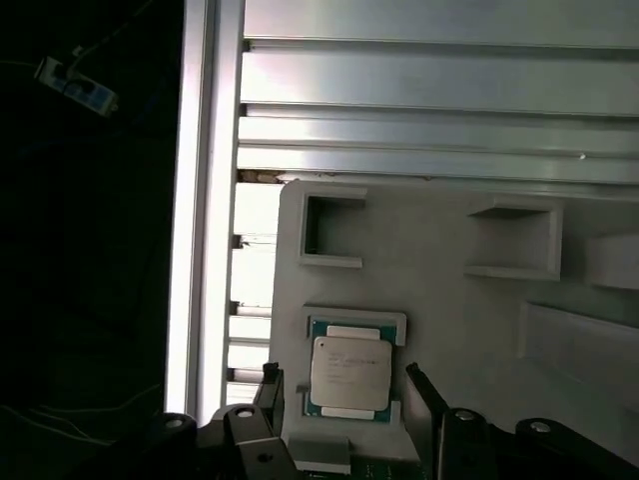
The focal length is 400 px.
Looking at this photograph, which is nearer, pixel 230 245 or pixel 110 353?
pixel 230 245

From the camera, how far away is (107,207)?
1.072 m

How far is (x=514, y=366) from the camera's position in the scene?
0.223 metres

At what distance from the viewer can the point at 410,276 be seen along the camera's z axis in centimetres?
22.7

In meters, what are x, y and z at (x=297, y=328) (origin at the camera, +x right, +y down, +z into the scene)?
(-0.012, 0.046, 0.227)

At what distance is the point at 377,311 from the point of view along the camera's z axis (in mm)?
227

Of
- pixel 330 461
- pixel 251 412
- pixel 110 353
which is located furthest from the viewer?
pixel 110 353

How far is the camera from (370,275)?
22.8 cm

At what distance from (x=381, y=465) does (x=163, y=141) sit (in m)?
1.049

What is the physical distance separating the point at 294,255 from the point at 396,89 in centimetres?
11.6

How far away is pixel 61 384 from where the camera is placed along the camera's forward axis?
1.082 metres

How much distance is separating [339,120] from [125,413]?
44.38 inches

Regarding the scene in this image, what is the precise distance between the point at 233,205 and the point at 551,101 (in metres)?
0.198

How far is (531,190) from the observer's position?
231 millimetres

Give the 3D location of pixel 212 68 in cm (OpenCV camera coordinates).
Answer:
(-6.5, -11.0, 24.2)

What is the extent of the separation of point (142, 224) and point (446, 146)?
1001mm

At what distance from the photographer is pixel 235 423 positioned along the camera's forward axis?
10.1 centimetres

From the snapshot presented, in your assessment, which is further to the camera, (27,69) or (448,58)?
(27,69)

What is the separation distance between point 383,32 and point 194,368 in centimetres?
23.3

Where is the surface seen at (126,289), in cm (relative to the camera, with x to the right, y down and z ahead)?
(-51.9, 11.4, 106.9)

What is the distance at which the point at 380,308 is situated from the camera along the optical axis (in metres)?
0.227

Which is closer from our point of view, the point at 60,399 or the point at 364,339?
the point at 364,339

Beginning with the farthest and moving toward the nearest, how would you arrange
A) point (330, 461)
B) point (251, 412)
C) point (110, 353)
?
point (110, 353) → point (330, 461) → point (251, 412)
